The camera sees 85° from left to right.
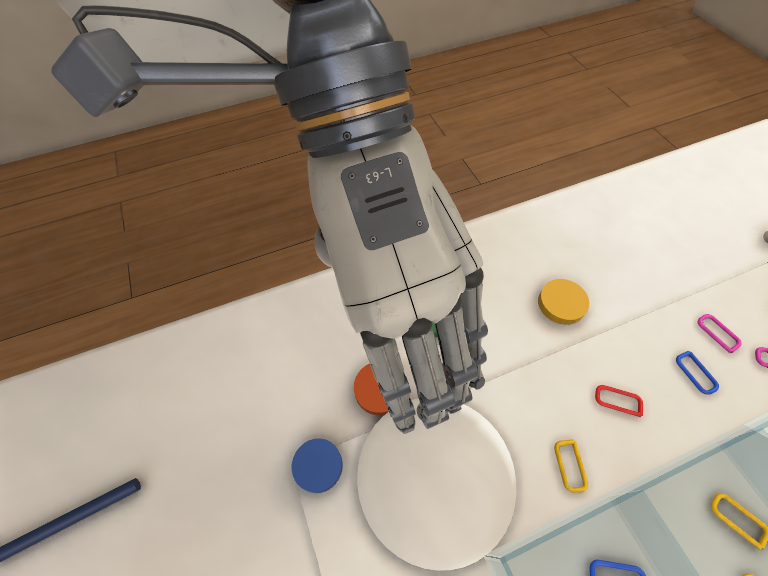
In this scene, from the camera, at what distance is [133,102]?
1.587m

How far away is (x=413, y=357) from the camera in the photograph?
22.0 cm

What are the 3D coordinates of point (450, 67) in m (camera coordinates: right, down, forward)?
(0.294, -0.973, 1.851)

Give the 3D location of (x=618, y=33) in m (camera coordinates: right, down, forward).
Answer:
(1.099, -1.193, 1.966)

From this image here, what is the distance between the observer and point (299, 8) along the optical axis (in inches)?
6.69

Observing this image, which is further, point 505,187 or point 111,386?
point 505,187

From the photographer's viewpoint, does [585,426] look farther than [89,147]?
No

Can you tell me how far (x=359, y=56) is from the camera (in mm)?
172

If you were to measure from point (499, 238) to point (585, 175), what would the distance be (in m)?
1.267

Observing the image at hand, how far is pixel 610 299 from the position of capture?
1.320 ft

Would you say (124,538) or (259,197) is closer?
(124,538)

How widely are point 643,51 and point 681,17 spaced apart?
389 mm

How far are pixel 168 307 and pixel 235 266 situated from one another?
0.227m

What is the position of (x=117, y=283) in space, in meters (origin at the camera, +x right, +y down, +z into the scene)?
(-0.827, -0.014, 1.301)

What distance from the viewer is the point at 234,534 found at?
30.8cm

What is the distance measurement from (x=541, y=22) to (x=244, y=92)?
1428mm

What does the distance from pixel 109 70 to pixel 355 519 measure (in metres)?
0.306

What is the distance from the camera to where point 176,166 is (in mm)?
1562

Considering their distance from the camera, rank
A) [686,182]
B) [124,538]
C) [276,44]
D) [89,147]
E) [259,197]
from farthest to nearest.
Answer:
[89,147]
[259,197]
[686,182]
[276,44]
[124,538]

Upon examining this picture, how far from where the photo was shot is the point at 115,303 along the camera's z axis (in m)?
1.265

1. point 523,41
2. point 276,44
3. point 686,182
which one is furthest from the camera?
point 523,41

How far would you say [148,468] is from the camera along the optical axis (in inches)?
13.07

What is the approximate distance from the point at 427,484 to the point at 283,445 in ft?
0.388
